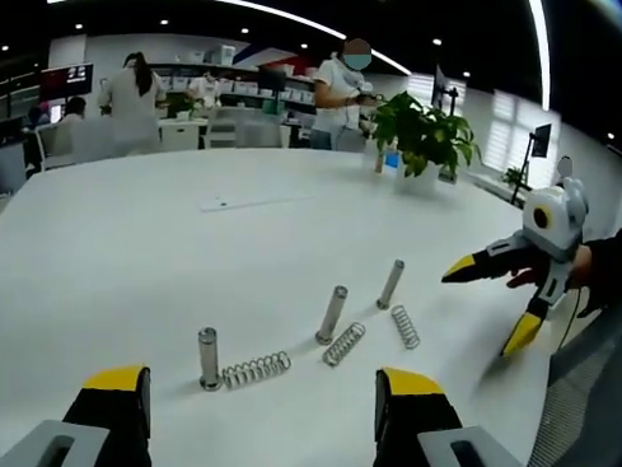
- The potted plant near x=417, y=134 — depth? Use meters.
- Estimated at 0.74m.
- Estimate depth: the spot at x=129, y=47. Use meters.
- About 3.28m.
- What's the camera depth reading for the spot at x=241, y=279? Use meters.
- The spot at x=241, y=279 sits about 0.29m away.
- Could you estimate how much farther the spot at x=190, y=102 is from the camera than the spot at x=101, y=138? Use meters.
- My estimate is 2.13m.
